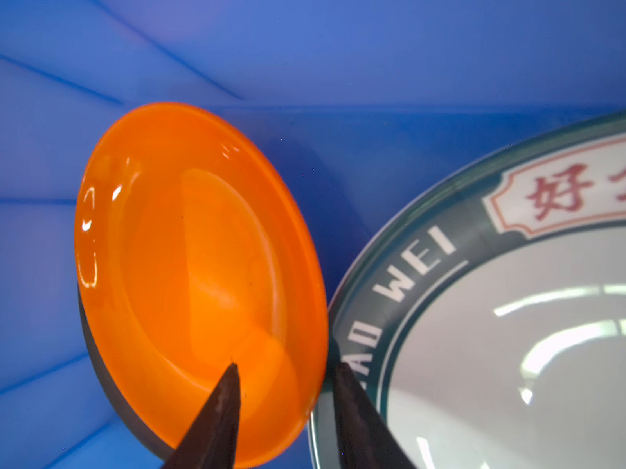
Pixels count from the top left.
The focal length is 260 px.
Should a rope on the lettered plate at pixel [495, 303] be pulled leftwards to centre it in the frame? yes
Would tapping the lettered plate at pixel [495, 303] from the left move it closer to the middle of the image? no
